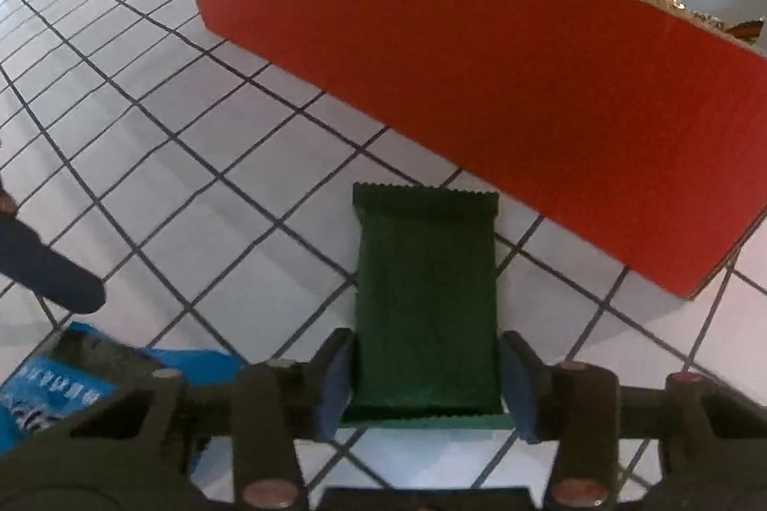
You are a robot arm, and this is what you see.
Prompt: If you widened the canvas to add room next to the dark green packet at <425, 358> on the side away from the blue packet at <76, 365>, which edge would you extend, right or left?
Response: right

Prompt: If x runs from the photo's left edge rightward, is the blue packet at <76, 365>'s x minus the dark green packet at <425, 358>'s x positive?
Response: no

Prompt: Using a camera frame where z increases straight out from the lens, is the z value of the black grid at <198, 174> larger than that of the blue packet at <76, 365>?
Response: yes

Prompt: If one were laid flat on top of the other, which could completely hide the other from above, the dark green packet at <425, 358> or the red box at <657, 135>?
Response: the red box

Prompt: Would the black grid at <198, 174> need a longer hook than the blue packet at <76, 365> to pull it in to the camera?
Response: yes

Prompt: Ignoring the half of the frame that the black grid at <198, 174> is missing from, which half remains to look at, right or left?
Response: left

